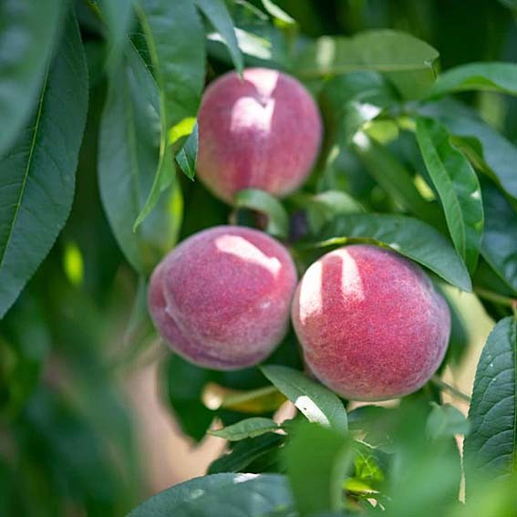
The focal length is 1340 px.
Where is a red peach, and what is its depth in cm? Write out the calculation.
Pixel: (370, 323)
Endpoints: (312, 264), (425, 381)
Apparent size = √((425 − 312)² + (381 − 264)²) = 163 px
Actual size ≈ 6.9 cm
Distance from the camera = focal length × actual size ÷ apparent size = 1340 × 6.9 ÷ 163 = 56.7 cm
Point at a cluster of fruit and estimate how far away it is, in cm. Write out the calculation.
Pixel: (258, 274)
Endpoints: (201, 109), (378, 399)
Apparent size = √((378 − 201)² + (399 − 109)²) = 340 px
Actual size ≈ 14.9 cm
Distance from the camera = focal length × actual size ÷ apparent size = 1340 × 14.9 ÷ 340 = 58.7 cm
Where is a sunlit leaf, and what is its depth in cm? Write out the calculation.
Pixel: (453, 189)
Endpoints: (429, 119), (475, 267)
Apparent size = √((475 − 429)² + (267 − 119)²) = 155 px
Actual size ≈ 6.8 cm
Distance from the camera = focal length × actual size ÷ apparent size = 1340 × 6.8 ÷ 155 = 58.8 cm
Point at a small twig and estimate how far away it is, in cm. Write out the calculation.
Pixel: (450, 389)
Endpoints: (431, 378), (470, 401)
Apparent size = √((470 − 431)² + (401 − 378)²) = 45 px
Actual size ≈ 2.1 cm
Distance from the camera = focal length × actual size ÷ apparent size = 1340 × 2.1 ÷ 45 = 62.5 cm
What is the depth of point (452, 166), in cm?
59.2
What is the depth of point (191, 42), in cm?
48.5
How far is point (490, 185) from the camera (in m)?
0.637
